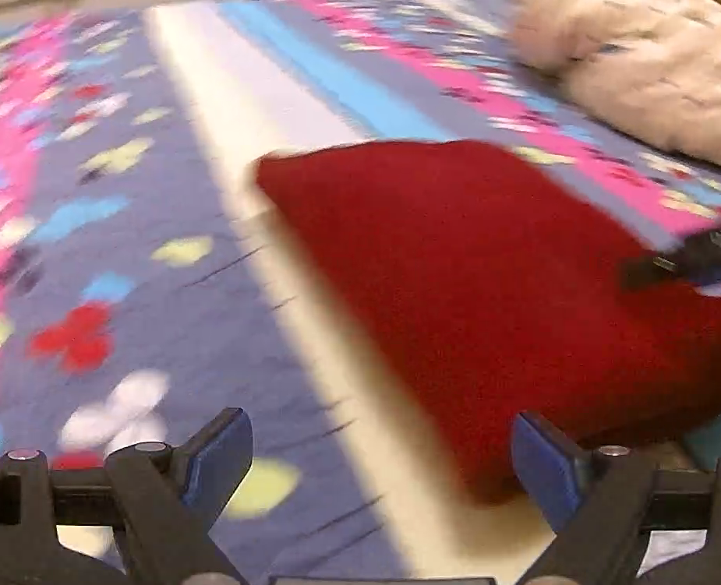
> What depth does the camera see the point at (383,241) at (mm)?
384 millimetres
> What's the distance to the point at (290,171) from the camera position (mm)?
475 millimetres
> depth check: the point at (683,277) vs the point at (157,483), which is farther
The point at (683,277)
> Q: distance between the point at (683,277) and the point at (182,23) (mm)?
1250 millimetres
> nearer the camera? the point at (418,270) or the point at (182,23)
The point at (418,270)
